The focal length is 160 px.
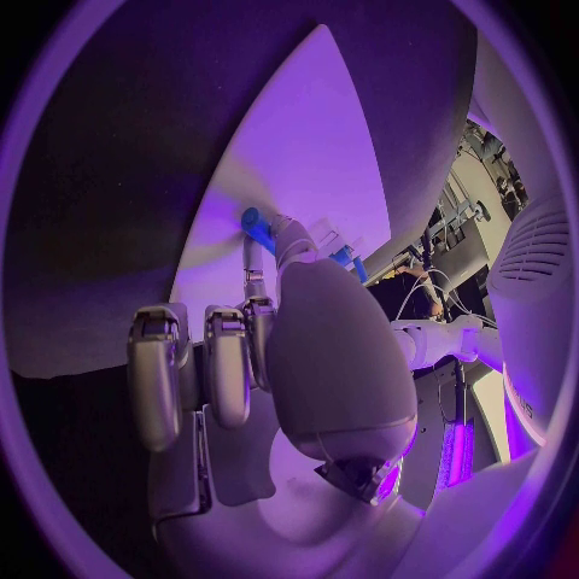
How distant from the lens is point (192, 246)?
0.343 feet

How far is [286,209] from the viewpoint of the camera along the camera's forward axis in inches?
4.69

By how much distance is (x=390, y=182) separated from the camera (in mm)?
146

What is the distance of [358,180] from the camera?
4.86 inches

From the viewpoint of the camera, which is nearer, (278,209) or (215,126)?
(215,126)

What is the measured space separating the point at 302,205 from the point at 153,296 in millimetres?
153

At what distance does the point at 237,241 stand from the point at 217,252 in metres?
0.02

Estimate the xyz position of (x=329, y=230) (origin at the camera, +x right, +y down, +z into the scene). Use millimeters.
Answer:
(44, -45, 152)

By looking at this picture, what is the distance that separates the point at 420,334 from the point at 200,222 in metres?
0.50

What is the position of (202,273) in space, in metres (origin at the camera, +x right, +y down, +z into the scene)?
(-0.074, -0.011, 0.133)

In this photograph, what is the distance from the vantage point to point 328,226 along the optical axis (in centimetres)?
15.1

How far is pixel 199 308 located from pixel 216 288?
0.04m

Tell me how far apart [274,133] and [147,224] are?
0.09m

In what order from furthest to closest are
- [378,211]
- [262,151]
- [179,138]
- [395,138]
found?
[378,211] > [395,138] > [262,151] > [179,138]

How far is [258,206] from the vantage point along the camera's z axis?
0.10 metres

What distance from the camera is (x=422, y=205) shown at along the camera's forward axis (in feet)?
0.84

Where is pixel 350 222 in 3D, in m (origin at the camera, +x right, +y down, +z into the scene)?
(0.079, -0.065, 0.182)

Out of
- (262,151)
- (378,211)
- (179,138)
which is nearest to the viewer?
(179,138)

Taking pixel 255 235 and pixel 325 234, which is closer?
pixel 255 235

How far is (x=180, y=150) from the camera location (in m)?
0.06

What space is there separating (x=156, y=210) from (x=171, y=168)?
0.03m

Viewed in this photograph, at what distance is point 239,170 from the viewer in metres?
0.08
